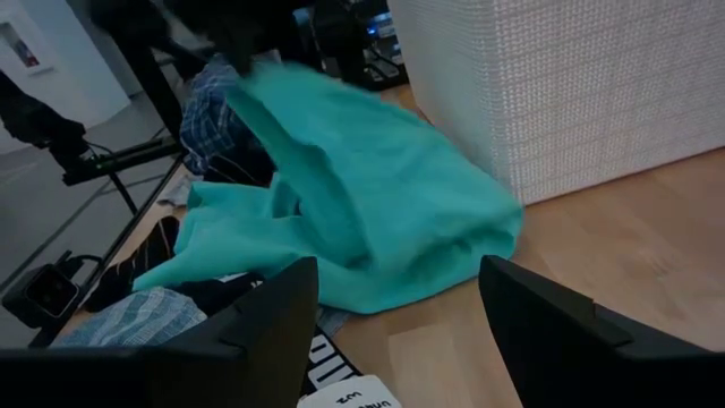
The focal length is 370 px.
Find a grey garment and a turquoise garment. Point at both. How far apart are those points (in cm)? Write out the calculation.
Grey garment: pixel (156, 312), depth ≈ 19.9 cm
Turquoise garment: pixel (378, 203), depth ≈ 27.4 cm
Difference across the image ≈ 13.8 cm
Depth difference = 27.4 - 19.9 = 7.5 cm
Straight-line distance = √(difference across the image² + depth difference²) = √(13.8² + 7.5²) = 15.7 cm
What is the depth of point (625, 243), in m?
0.28
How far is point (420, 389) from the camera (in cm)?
23.1
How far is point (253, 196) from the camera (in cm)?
37.5
